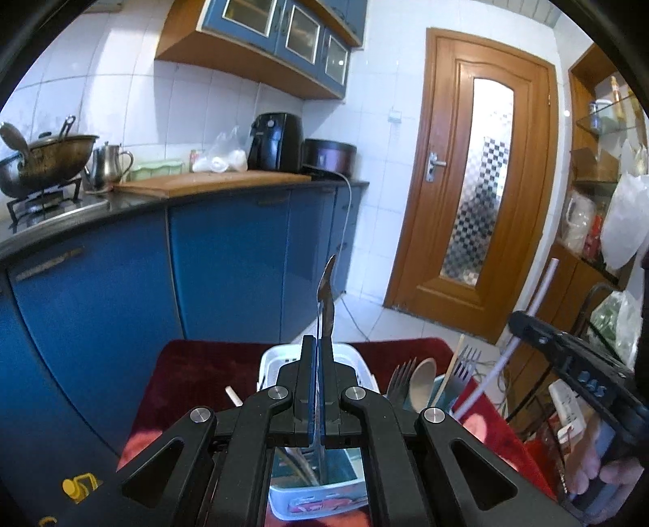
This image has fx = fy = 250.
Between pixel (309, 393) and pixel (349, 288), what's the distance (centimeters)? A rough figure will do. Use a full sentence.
The direct distance between pixel (309, 393) and pixel (349, 288) works out to 169 cm.
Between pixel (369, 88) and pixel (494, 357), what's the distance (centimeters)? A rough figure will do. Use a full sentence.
The direct distance between pixel (369, 88) and pixel (494, 357) works out to 185 cm.
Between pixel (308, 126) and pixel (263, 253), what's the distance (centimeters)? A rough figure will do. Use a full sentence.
The direct distance between pixel (308, 126) and pixel (263, 253) works out to 115 cm.
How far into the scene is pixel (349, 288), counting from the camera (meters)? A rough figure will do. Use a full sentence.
Looking through the camera, pixel (349, 288) is about 1.75 m away.
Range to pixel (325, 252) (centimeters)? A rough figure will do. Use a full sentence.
The camera sees pixel (325, 252) at a depth of 127 cm.
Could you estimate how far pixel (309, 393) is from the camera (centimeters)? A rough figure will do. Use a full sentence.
The camera sees pixel (309, 393) at a depth of 8 cm.
